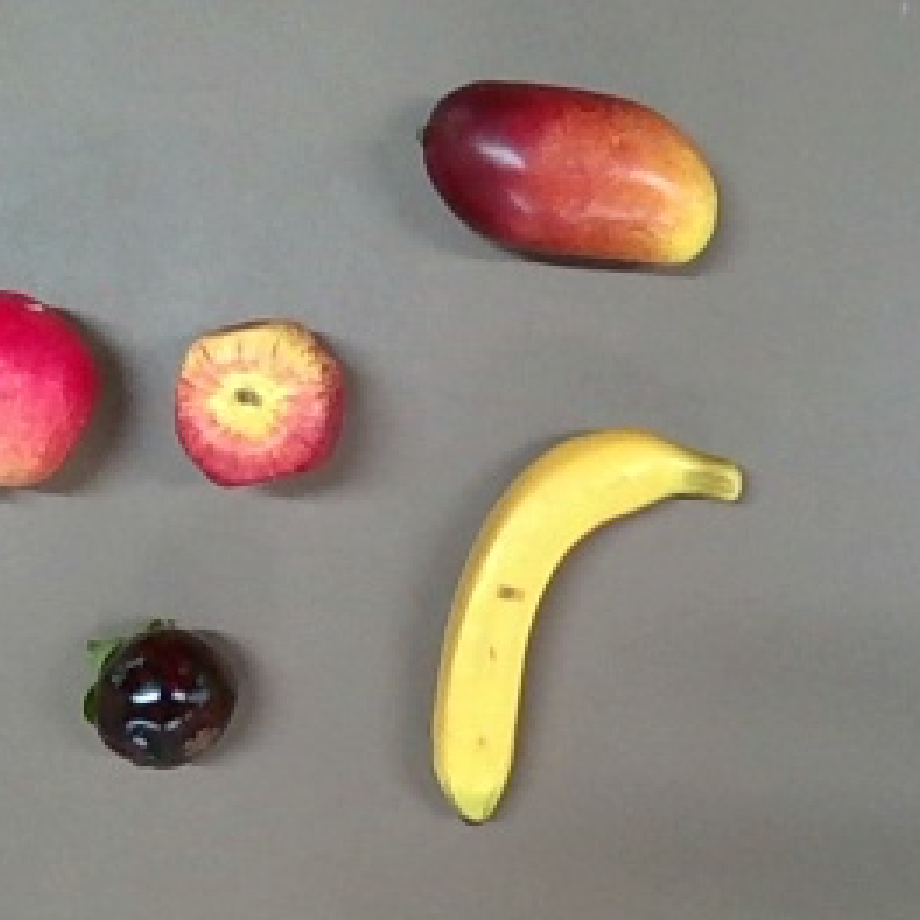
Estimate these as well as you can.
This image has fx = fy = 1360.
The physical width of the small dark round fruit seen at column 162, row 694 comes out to 6 cm.
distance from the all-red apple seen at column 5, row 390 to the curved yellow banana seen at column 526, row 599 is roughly 22 cm
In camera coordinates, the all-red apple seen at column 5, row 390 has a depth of 53 cm.
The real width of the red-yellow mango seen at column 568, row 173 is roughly 7 cm.
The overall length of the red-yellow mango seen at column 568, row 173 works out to 12 cm.
